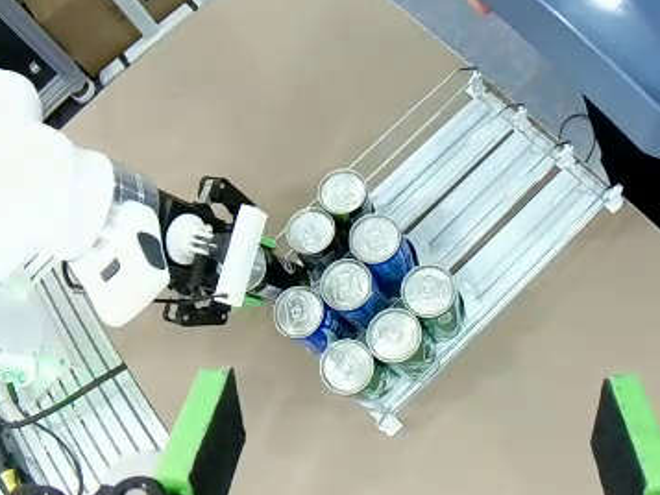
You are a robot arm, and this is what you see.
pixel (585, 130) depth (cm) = 168.3
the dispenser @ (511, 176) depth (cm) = 76.7
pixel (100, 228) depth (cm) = 46.8
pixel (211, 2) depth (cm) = 99.0
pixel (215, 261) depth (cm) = 50.7
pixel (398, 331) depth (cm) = 60.8
